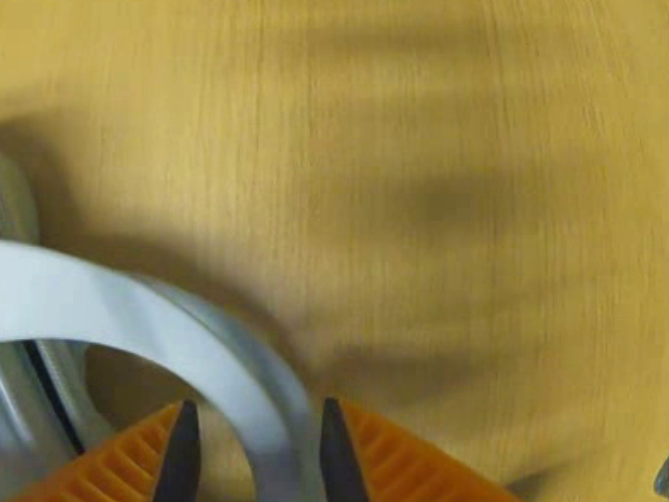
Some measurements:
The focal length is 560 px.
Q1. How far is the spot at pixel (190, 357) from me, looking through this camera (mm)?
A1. 120

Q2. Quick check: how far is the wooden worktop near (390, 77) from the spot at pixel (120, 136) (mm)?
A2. 108

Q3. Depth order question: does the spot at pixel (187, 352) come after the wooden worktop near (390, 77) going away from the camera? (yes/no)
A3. no

